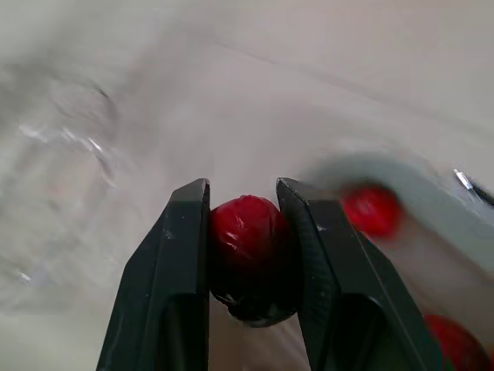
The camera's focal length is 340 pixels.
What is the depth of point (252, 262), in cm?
7.2
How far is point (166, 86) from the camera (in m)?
0.311
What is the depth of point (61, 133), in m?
0.309
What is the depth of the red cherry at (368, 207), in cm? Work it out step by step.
Physical size ≈ 3.0 cm
Edge pixels: (345, 196), (399, 223)
Size in pixels = √((399 − 345)² + (223 − 196)²) = 60 px
Depth = focal length × physical size / size in pixels = 340 × 3.0 / 60 = 17.0 cm
